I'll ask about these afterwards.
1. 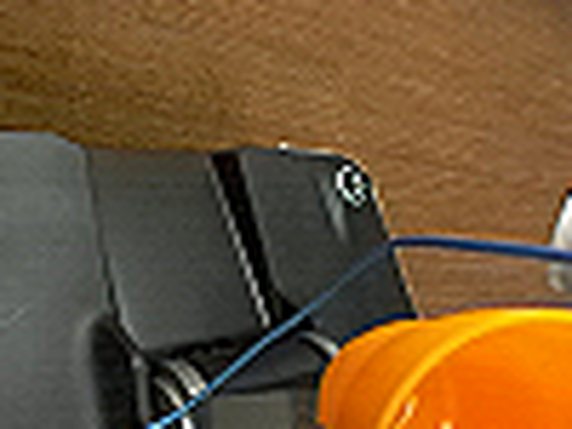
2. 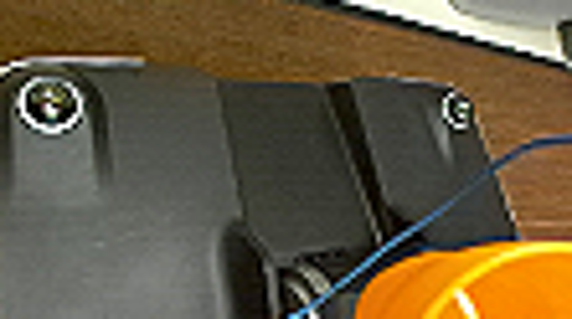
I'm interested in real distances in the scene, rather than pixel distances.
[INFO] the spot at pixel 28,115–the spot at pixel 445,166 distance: 20 inches
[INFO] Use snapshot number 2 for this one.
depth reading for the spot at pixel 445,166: 26 inches
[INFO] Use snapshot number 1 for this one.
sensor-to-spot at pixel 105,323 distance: 17 inches
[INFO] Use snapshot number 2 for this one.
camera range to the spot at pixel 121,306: 16 inches
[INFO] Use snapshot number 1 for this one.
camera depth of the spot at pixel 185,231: 23 inches
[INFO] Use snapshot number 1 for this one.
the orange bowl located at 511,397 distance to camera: 7 inches
